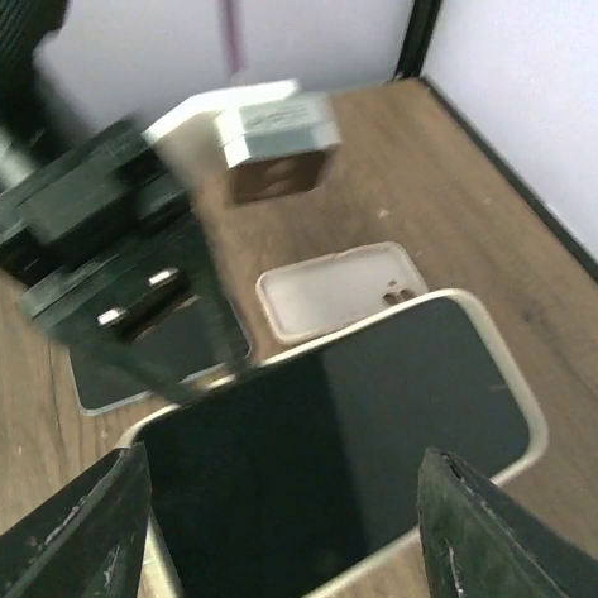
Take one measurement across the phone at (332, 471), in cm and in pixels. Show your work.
Physical size ≈ 7.6 cm
Endpoints: (278, 356), (376, 563)
Size in the image = √((376 − 278)² + (563 − 356)²) = 229 px
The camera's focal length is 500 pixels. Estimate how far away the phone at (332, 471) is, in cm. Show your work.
Distance from the camera = focal length × physical size ÷ size in the image = 500 × 7.6 ÷ 229 = 16.6 cm
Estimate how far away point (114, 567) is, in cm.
8.0
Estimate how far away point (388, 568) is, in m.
0.34
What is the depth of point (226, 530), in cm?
15.5
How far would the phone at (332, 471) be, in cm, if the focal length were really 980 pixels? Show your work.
Distance from the camera = focal length × physical size ÷ size in the image = 980 × 7.6 ÷ 229 = 32.5 cm
